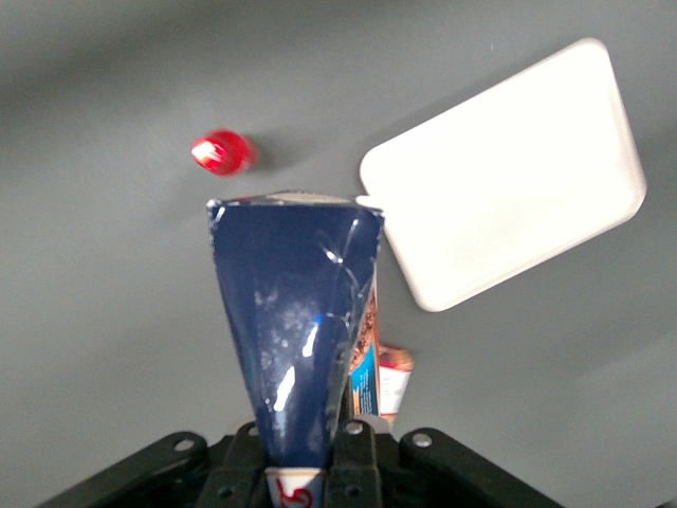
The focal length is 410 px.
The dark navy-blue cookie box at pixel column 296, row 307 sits 3.8 inches from the camera.
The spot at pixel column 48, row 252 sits 20.3 inches from the camera.
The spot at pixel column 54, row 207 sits 19.8 inches from the camera.
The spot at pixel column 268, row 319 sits 3.8 inches from the camera.
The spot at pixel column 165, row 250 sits 20.6 inches from the camera.
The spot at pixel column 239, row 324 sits 3.9 inches from the camera.
